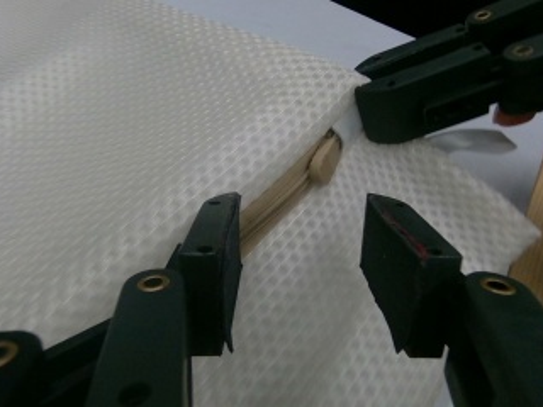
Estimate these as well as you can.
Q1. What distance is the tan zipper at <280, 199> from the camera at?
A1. 10.8 cm, roughly.

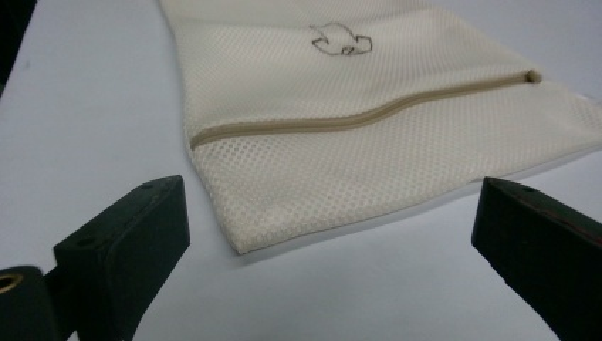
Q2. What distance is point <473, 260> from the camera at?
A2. 18.6 cm, roughly.

